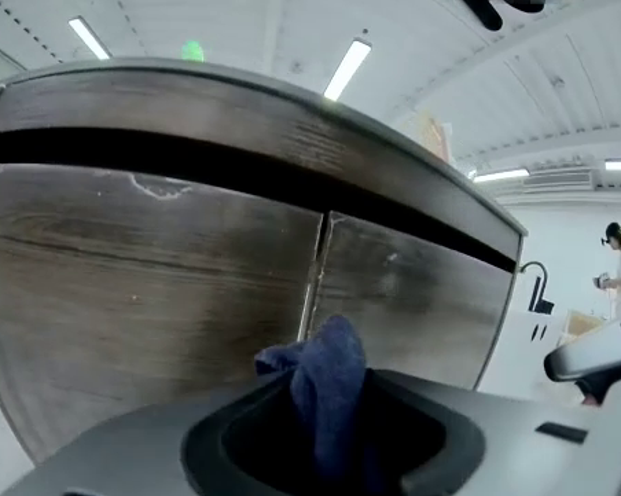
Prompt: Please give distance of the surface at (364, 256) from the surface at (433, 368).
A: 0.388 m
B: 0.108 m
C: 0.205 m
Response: C

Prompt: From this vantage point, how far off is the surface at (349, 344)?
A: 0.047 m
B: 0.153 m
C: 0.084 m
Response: C

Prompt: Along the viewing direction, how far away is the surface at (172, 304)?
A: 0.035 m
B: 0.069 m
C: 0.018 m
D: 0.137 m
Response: D

